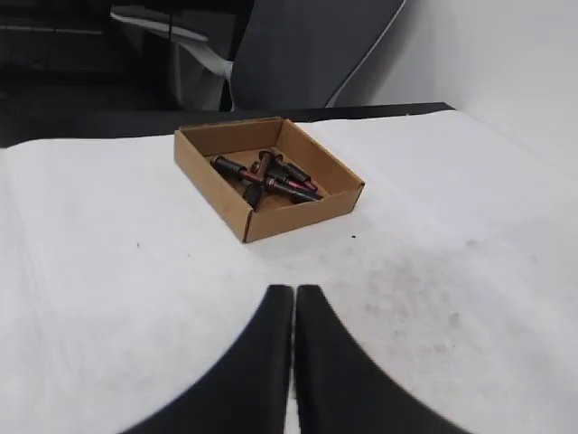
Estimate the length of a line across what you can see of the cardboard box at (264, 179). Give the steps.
Real span ≈ 16.9 cm
Endpoints: (196, 186), (350, 171)
Span in pixels = sqrt((350 - 196)^2 + (186 - 171)^2) = 155 px
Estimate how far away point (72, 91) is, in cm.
194.9
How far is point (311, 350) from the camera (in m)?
0.085
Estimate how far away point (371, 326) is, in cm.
37.2
